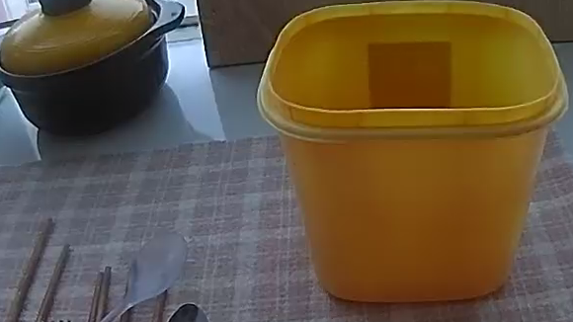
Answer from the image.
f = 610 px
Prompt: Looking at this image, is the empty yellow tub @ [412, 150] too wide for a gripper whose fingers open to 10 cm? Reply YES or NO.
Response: YES.

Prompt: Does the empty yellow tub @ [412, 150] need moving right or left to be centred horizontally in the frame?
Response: left

